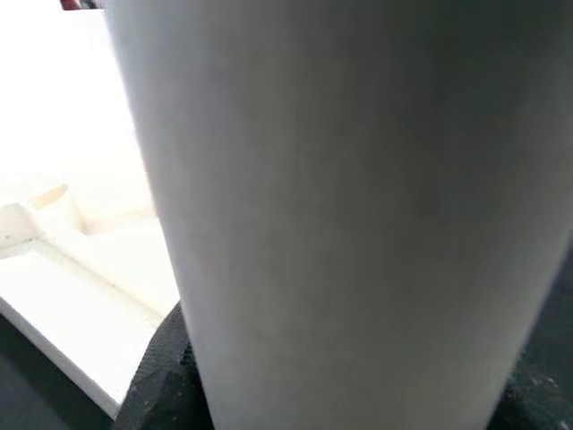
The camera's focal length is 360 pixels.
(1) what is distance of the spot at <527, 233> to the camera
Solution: 4.9 centimeters
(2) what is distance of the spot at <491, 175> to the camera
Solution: 4.3 centimeters
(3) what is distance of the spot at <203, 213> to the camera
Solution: 4.9 centimeters
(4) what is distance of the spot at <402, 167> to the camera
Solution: 4.2 centimeters
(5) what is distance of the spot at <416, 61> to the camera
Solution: 3.8 centimeters
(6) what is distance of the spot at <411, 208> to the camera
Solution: 4.4 centimeters
